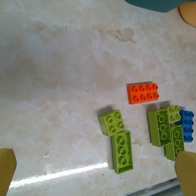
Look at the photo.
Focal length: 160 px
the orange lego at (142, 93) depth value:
28.5cm
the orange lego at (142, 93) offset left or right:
Right: 8.4cm
